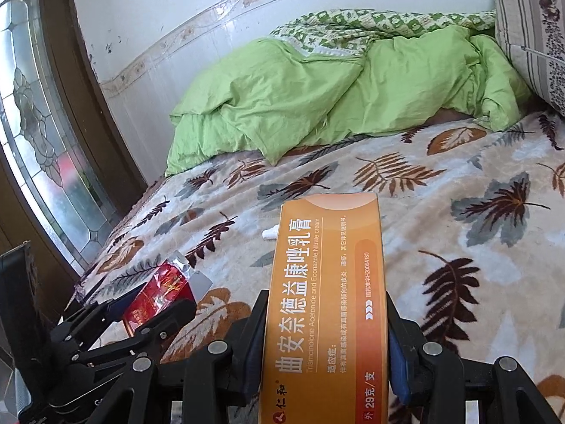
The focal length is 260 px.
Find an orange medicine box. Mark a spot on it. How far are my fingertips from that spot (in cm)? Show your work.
Where the fingertips would meet: at (324, 300), depth ≈ 12.9 cm
Orange medicine box: at (323, 388), depth ≈ 7.9 cm
Forward = object depth - fingertip depth = 7.9 - 12.9 = -5.0 cm
Right of the fingertips ≈ -0.1 cm
Down from the fingertips ≈ 1.9 cm
Total distance = √(forward² + right² + down²) = √((-5.0)² + (-0.1)² + 1.9²) = 5.3 cm
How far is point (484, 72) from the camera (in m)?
0.496
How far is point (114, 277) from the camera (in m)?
0.405
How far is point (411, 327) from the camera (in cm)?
9.1
